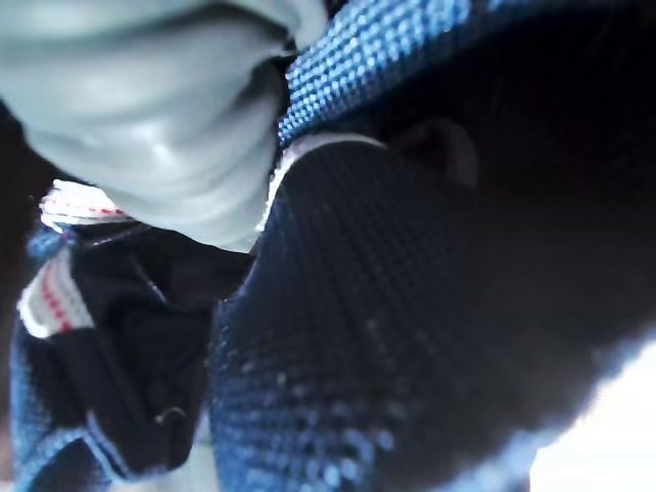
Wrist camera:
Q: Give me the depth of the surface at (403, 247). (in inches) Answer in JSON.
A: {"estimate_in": 2.7}
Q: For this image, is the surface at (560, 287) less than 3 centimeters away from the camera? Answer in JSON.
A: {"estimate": false}
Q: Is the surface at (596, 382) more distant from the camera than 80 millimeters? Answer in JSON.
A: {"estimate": false}
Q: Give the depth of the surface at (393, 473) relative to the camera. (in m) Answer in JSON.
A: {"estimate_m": 0.038}
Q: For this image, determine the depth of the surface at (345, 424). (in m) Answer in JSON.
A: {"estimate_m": 0.045}
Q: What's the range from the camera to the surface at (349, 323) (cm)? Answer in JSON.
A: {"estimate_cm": 6.2}
